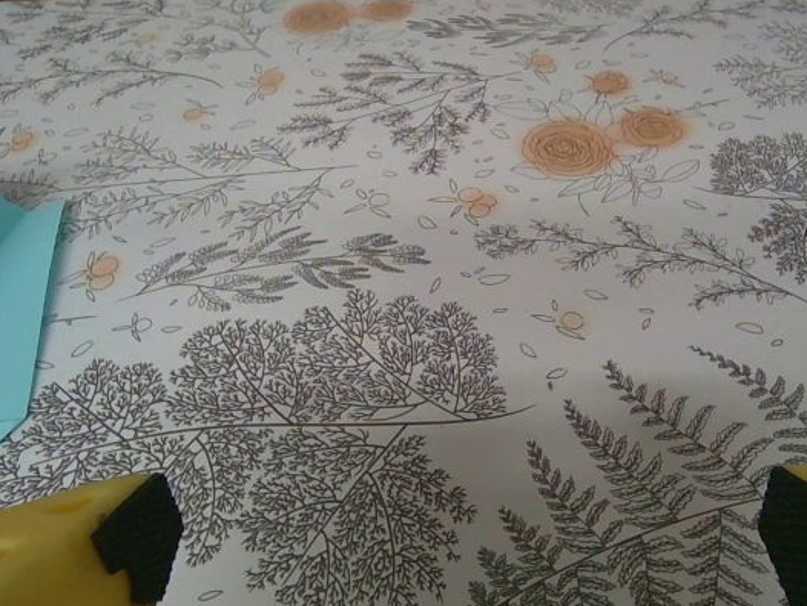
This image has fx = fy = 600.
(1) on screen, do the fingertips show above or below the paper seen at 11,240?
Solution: Below.
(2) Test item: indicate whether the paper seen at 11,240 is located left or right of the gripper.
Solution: Left.
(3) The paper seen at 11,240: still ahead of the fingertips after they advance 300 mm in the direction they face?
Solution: No.
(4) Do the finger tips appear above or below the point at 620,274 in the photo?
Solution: Below.
